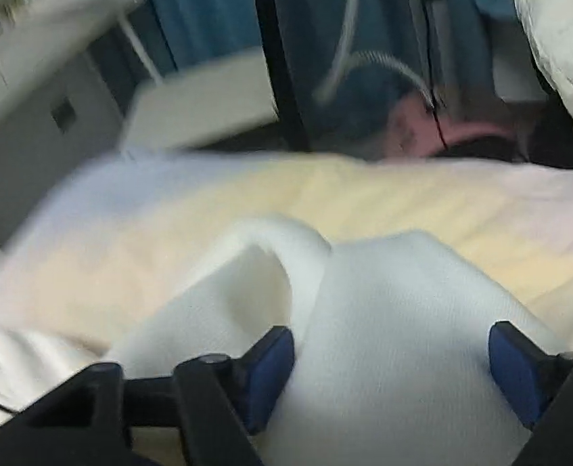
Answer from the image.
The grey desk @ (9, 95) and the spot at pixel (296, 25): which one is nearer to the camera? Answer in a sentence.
The nearer to the camera, of the grey desk @ (9, 95) and the spot at pixel (296, 25), is the grey desk @ (9, 95).
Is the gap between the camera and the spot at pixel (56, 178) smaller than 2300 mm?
Yep
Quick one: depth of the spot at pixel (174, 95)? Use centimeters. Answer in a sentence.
The z-distance from the camera to the spot at pixel (174, 95) is 130.4 cm.
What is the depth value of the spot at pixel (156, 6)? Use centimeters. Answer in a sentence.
The range from the camera to the spot at pixel (156, 6) is 165.7 cm.
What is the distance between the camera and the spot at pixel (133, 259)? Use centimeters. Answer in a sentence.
The camera is separated from the spot at pixel (133, 259) by 38.2 cm.
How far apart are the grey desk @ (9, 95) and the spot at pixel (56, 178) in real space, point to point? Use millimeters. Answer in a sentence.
Going straight from the grey desk @ (9, 95) to the spot at pixel (56, 178) covers 627 mm.
